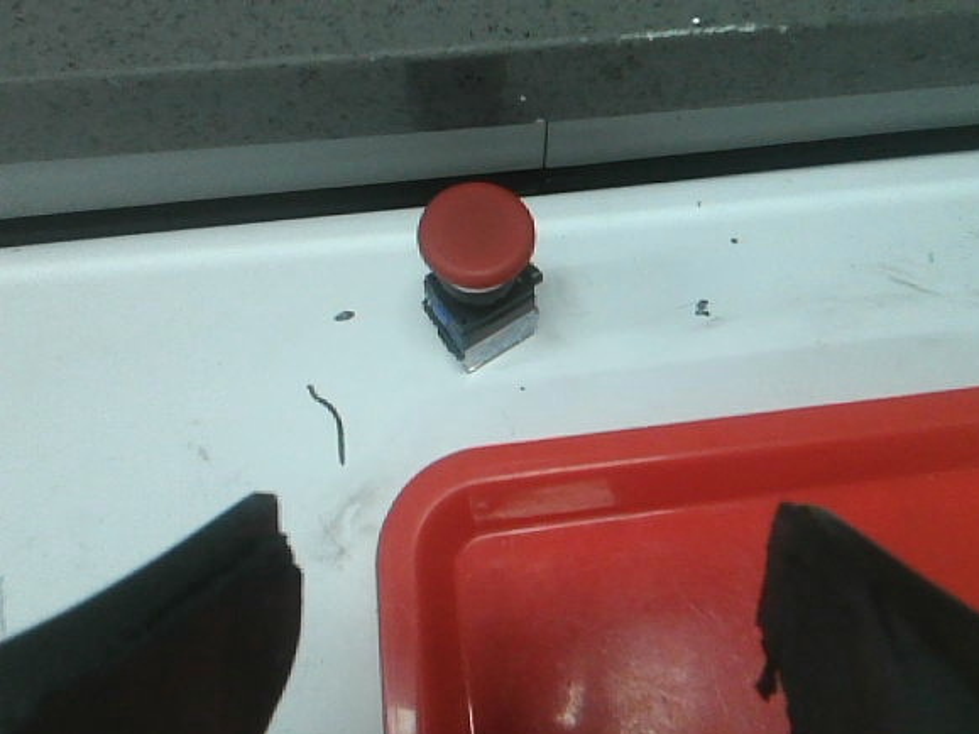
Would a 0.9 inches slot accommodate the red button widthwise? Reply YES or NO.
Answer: NO
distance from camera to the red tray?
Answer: 11.6 inches
